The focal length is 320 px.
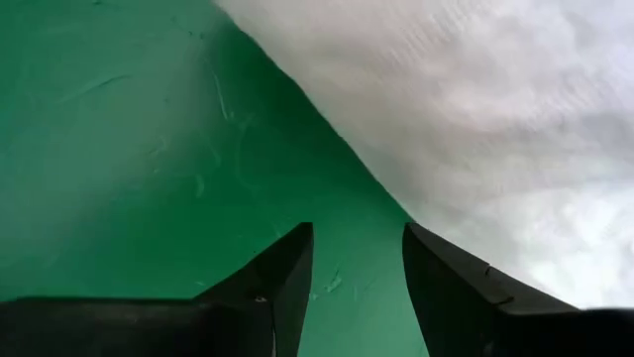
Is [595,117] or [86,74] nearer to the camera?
[595,117]

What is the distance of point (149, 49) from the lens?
0.114 metres

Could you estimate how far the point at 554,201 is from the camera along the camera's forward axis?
96 mm

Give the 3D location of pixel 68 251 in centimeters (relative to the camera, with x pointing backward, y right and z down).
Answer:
(-11.4, -9.0, 2.5)

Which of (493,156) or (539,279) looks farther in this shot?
(539,279)

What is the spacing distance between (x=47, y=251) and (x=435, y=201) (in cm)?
13.4

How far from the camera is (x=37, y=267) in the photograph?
0.111m

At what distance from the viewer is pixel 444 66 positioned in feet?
0.230

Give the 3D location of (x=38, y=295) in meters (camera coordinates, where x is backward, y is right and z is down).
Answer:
(-0.112, -0.099, 0.040)

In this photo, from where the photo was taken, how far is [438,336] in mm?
78

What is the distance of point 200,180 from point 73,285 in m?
0.058

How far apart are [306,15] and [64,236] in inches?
4.44

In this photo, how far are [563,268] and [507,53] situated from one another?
0.296 ft

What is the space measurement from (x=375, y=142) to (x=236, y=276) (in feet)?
0.167

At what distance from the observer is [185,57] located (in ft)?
0.388

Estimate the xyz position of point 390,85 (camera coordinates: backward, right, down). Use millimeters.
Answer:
(-75, 17, -23)

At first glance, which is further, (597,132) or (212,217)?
(212,217)

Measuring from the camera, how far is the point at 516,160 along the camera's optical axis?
0.084 meters

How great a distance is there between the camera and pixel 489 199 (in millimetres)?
96

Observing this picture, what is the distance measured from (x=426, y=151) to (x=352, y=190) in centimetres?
6.2

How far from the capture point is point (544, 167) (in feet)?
0.279
